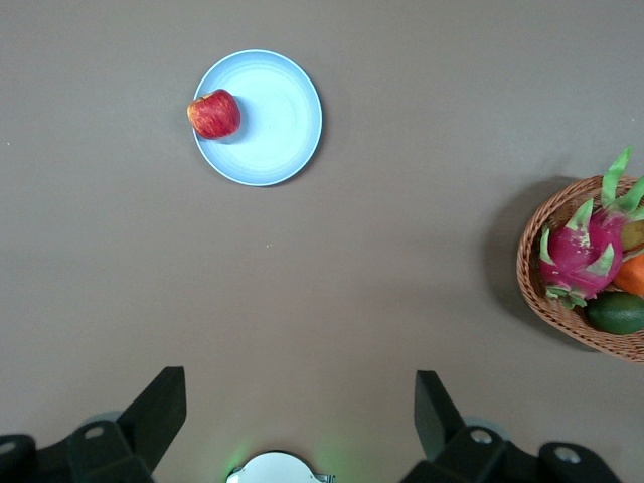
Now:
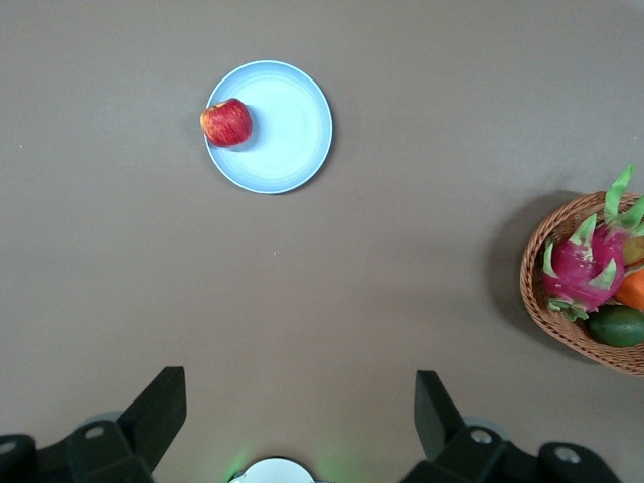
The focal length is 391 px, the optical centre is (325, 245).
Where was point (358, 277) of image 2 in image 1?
[353, 268]
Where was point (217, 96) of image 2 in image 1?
[205, 87]
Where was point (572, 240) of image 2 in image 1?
[568, 226]
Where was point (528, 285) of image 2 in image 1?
[525, 273]
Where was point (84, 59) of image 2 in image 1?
[68, 53]
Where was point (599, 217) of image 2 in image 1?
[596, 202]
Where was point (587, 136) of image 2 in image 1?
[583, 119]
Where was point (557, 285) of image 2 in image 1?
[555, 272]
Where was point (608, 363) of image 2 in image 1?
[608, 351]
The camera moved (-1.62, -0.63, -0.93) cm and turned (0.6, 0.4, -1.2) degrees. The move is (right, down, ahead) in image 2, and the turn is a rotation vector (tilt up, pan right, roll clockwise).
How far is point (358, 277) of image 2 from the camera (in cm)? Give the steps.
Match in image 1: (353, 268)
Lens distortion: small
With the camera's turn undone = (353, 268) rotated by (-0.6, -0.4, 1.2) degrees = (350, 273)
Disparity in x = 350 - 358 = -8 px, too small to triangulate
Depth ≈ 66.2 cm
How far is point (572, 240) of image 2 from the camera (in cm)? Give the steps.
Match in image 1: (568, 226)
Lens distortion: small
With the camera's turn undone = (568, 226) rotated by (-0.6, -0.4, 1.2) degrees = (564, 235)
Disparity in x = 564 - 572 = -8 px, too small to triangulate
Depth ≈ 55.4 cm
